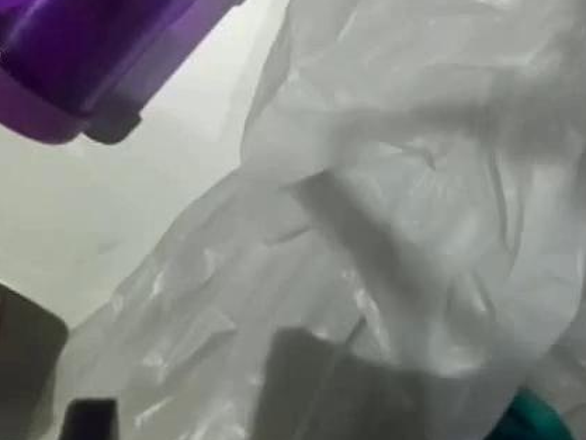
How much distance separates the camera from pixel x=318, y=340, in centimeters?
20.2

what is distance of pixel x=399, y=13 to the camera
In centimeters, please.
23.3

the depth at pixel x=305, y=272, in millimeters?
205

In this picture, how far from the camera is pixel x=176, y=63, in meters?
0.275

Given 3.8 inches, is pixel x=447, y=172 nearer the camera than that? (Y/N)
N.

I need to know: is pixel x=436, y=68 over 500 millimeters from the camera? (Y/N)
N.

